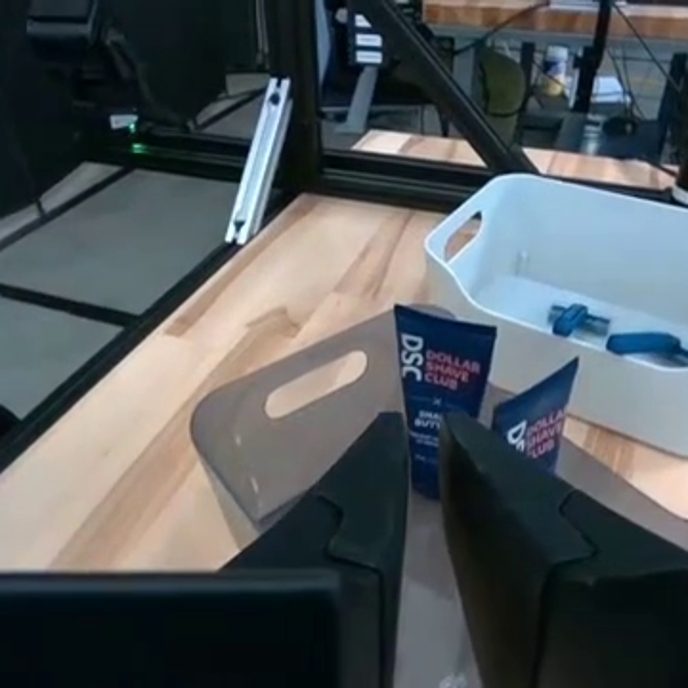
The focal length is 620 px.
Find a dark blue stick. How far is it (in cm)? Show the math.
Location: (440, 388)
Opposite edges: (405, 403), (483, 397)
Size in the image = √((483 - 405)² + (403 - 397)²) = 78 px
Physical size ≈ 3.7 cm
Depth = focal length · physical size / size in the image = 620 · 3.7 / 78 = 29.4 cm
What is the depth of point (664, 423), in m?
0.322
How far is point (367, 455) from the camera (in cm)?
8.8
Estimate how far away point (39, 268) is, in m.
2.126
